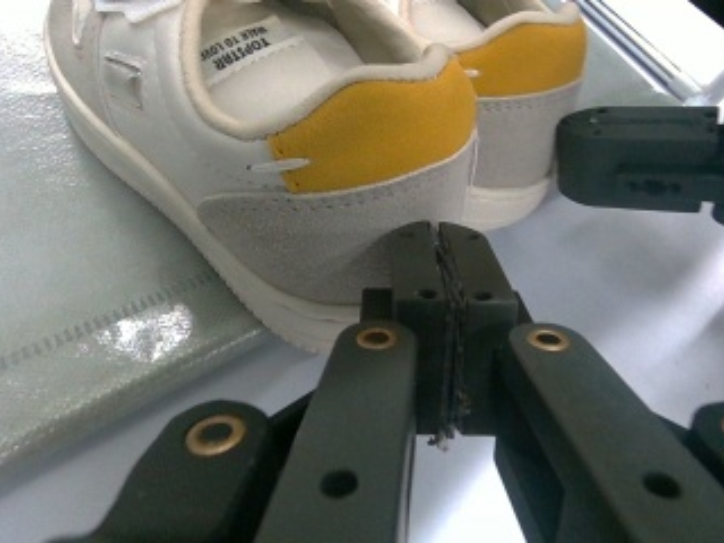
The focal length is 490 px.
Give me the depth of the surface at [455, 347]. Answer in a sentence.
The surface at [455, 347] sits about 8.1 centimetres away.
What's the depth of the surface at [639, 66] in this frame? Tell me briefly.
Around 27.6 centimetres.
I need to know if the surface at [451, 401] is closer than 4 centimetres to the camera. True or false?
false
Note to self: check how much farther the surface at [59, 476] is from the camera than the surface at [428, 415]. Answer in a sentence.
Depth difference is 3.5 centimetres.
The surface at [59, 476] and the surface at [75, 412]: distance? Tell me briefly.
Just about 1.4 centimetres.
Tell me the distance from the camera to the surface at [132, 71]. Answer in a sentence.
The depth is 10.7 centimetres.
What's the distance from my viewpoint to the surface at [75, 412]? Answer in a sentence.
It's about 11.9 centimetres away.
So how far is the surface at [132, 71] from the surface at [455, 347]? Tell me briefly.
~8.8 centimetres
